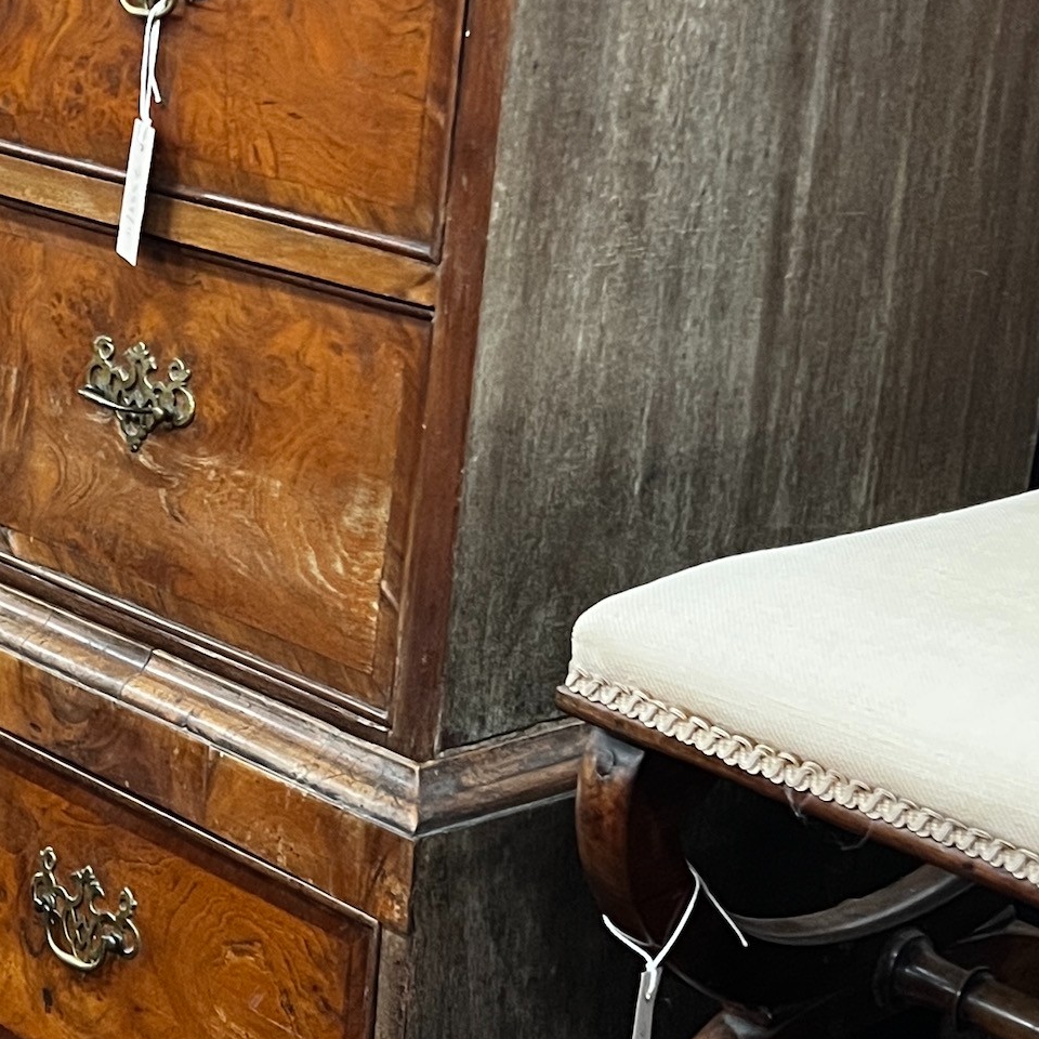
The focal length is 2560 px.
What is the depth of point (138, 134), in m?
1.450
